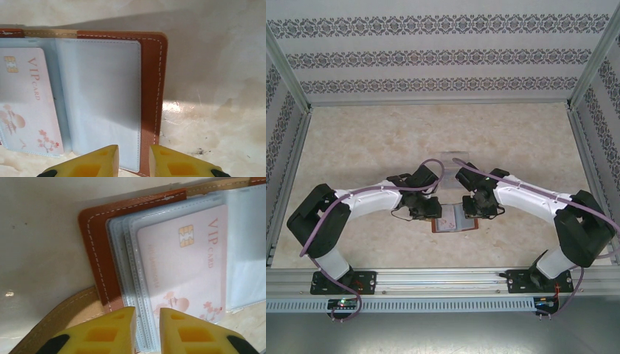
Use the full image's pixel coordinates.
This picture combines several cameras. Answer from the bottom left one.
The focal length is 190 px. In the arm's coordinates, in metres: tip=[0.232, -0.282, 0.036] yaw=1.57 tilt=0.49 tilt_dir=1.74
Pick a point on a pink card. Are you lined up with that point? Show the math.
Pink card: at (183, 275)
Where the gripper would land: (138, 303)
Gap right in the image ≈ 0.027 m
Gap up in the image ≈ 0.012 m
Image right, in the arm's axes = (cos(yaw), sin(yaw)) = (cos(1.57), sin(1.57)) = (0.001, 1.000)
Image up, in the arm's axes = (-sin(yaw), cos(yaw)) = (-1.000, 0.001)
Move = gap right · image right + gap up · image up = 0.027 · (0.001, 1.000) + 0.012 · (-1.000, 0.001) = (-0.012, 0.027) m
New position = tip + move = (0.232, -0.282) + (-0.012, 0.027) = (0.220, -0.255) m
Length of the move = √((-0.012)² + 0.027²) = 0.030 m
Lined up (within 0.02 m)? 0.030 ≥ 0.02, so no
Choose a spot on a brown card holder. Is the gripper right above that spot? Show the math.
Brown card holder: at (99, 251)
Where the gripper would land: (138, 303)
Gap right in the image ≈ -0.017 m
Gap up in the image ≈ 0.031 m
Image right, in the arm's axes = (cos(yaw), sin(yaw)) = (cos(1.57), sin(1.57)) = (0.001, 1.000)
Image up, in the arm's axes = (-sin(yaw), cos(yaw)) = (-1.000, 0.001)
Move = gap right · image right + gap up · image up = -0.017 · (0.001, 1.000) + 0.031 · (-1.000, 0.001) = (-0.031, -0.017) m
New position = tip + move = (0.232, -0.282) + (-0.031, -0.017) = (0.201, -0.299) m
Length of the move = √((-0.031)² + (-0.017)²) = 0.035 m
Lined up (within 0.02 m)? 0.035 ≥ 0.02, so no
